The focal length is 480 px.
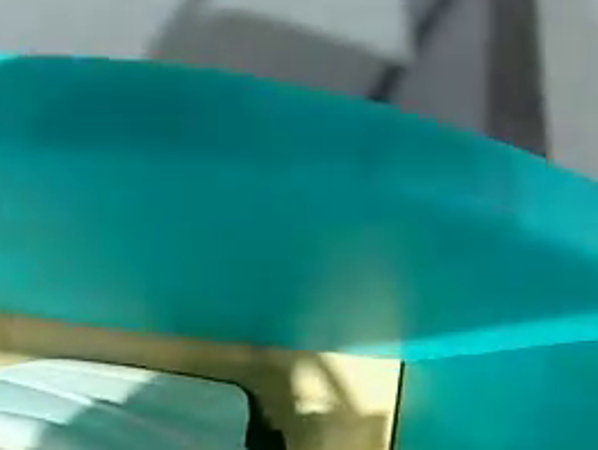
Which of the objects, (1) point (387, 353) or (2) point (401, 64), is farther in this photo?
(2) point (401, 64)

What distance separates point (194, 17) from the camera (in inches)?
7.48

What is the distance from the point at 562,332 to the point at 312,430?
0.10m

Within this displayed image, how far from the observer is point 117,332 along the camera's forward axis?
15.2 centimetres

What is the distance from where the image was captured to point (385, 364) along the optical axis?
0.565 ft

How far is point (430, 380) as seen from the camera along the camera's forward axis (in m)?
0.15

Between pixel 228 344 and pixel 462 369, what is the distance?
0.08 m

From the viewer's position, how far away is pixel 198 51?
18.7cm

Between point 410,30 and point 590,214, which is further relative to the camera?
point 410,30

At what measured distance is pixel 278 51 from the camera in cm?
19.5

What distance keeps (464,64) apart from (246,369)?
0.17m

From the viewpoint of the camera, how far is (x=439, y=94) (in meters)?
0.21

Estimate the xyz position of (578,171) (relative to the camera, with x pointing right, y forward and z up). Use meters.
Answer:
(0.148, 0.226, 0.036)

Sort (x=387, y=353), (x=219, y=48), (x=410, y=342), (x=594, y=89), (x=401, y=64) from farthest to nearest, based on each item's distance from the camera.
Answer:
(x=594, y=89) → (x=401, y=64) → (x=219, y=48) → (x=387, y=353) → (x=410, y=342)

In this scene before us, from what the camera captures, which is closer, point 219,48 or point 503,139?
point 219,48

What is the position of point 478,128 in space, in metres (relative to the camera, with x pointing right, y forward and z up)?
(0.084, 0.214, 0.048)

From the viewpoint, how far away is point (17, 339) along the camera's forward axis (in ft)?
0.47

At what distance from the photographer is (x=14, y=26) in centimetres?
17.1

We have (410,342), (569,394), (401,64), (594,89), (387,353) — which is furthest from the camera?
(594,89)

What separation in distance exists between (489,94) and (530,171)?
202 millimetres

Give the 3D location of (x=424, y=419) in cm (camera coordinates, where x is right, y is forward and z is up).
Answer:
(4.3, 15.0, -6.4)

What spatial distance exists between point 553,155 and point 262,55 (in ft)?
0.49

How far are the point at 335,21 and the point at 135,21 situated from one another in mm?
86
